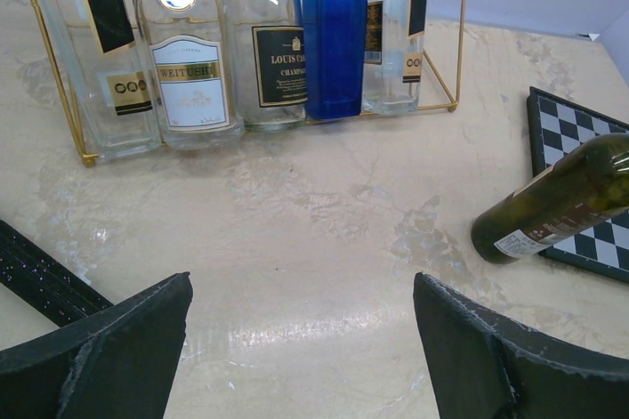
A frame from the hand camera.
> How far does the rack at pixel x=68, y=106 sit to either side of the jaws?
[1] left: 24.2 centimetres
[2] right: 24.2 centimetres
1
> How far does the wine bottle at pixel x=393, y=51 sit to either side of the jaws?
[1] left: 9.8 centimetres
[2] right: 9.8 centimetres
2
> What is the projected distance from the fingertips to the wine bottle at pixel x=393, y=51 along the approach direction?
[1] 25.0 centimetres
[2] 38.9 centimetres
2
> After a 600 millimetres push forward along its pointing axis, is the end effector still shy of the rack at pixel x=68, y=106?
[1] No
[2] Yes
1
